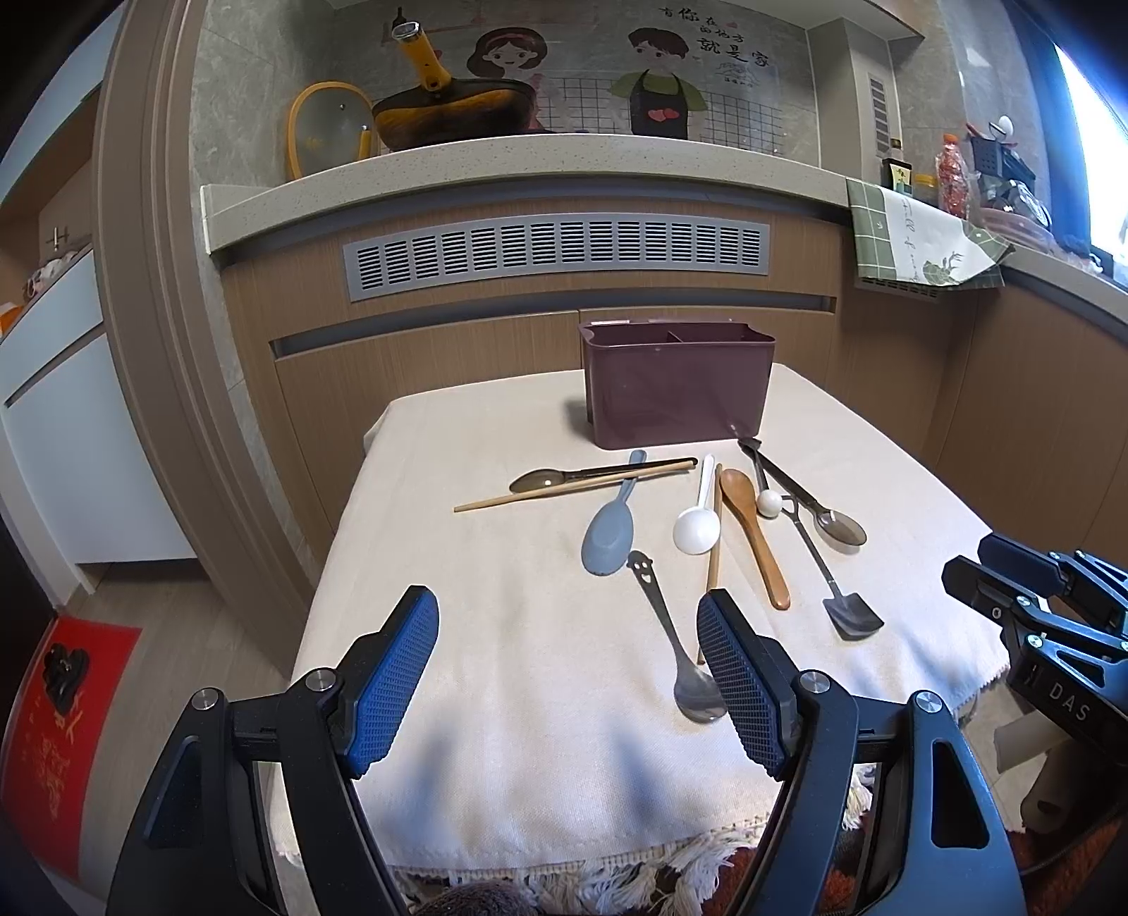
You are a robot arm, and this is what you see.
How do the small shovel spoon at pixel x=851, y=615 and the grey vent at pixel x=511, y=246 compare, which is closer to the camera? The small shovel spoon is closest.
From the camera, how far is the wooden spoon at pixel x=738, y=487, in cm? Around 33.8 cm.
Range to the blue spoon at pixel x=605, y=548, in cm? Close to 29.0 cm.
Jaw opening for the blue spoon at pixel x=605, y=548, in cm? Maybe 3.0 cm.
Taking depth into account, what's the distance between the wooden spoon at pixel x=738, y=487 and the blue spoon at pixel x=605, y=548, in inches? That's roughly 5.2 in.
